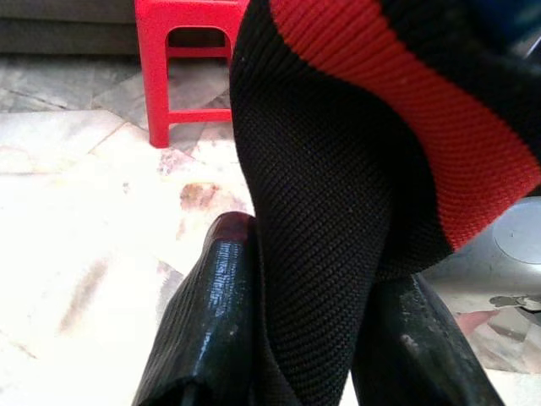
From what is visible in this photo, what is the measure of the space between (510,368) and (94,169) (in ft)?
4.277

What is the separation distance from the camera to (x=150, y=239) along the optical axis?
0.907 m

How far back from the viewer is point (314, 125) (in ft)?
0.188

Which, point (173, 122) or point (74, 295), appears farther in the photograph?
point (173, 122)

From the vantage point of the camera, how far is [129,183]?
0.985 meters

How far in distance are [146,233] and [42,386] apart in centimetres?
39.0

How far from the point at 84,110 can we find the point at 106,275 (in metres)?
0.577

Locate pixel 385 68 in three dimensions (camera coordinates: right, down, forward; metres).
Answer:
(0.020, -0.024, 0.061)

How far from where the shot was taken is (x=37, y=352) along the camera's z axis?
0.737 m

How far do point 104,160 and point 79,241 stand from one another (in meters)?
0.264

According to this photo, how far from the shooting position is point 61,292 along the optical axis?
80.6 centimetres

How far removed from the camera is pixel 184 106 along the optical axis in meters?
1.225

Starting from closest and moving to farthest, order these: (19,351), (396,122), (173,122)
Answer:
(396,122), (19,351), (173,122)

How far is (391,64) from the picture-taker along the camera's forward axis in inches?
2.37

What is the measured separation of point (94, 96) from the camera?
3.725 ft

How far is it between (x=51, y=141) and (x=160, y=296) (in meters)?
0.593

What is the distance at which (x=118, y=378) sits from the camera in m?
0.733

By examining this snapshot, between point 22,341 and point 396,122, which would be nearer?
point 396,122

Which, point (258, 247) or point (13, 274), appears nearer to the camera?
point (258, 247)

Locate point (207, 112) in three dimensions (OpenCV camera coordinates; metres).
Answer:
(-0.204, -0.285, 1.068)

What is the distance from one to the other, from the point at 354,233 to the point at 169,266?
0.883 m

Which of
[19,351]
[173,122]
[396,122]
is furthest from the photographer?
[173,122]

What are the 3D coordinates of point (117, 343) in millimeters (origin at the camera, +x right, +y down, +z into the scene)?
(-351, 317, 767)
